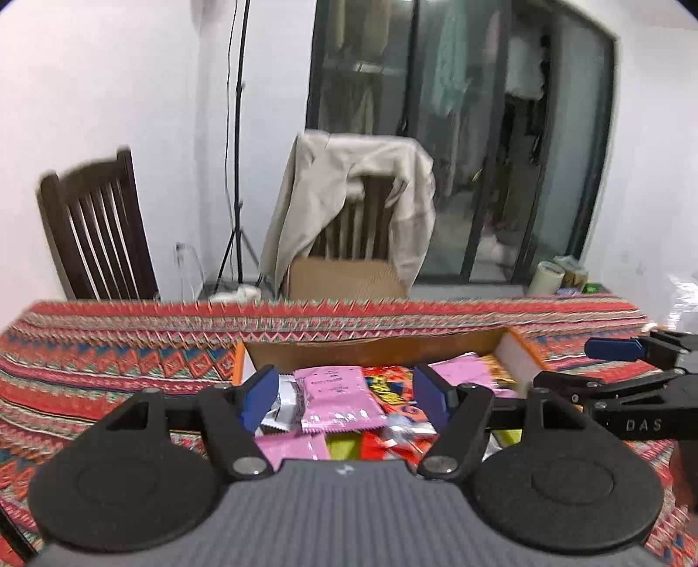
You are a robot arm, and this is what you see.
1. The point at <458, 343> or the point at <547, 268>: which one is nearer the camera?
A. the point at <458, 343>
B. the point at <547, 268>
A
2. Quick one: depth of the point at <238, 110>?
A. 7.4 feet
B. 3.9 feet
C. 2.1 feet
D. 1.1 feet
B
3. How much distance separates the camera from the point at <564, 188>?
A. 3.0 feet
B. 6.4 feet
B
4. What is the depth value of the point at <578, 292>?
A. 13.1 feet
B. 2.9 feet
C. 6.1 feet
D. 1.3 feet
C
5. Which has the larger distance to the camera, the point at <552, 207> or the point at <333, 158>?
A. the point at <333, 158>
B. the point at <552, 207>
B
